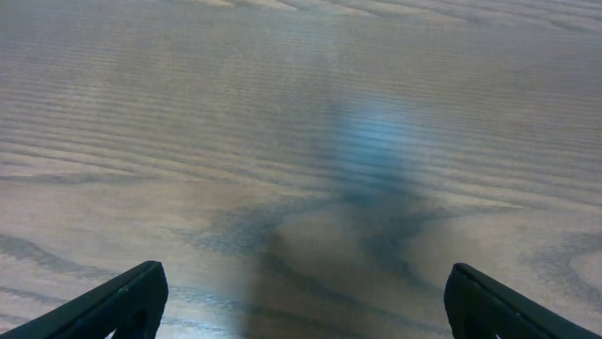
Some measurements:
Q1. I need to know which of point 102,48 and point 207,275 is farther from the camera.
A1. Point 102,48.

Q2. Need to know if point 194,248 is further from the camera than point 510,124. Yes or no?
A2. No.

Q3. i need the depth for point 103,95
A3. 0.241 metres.

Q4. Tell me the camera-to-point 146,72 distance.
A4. 0.252 metres.

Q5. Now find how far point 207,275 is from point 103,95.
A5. 0.168 metres.

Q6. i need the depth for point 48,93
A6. 0.240 metres.

